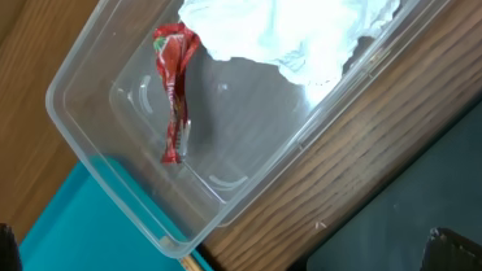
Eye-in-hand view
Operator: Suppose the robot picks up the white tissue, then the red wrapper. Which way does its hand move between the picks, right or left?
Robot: left
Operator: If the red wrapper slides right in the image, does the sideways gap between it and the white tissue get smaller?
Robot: yes
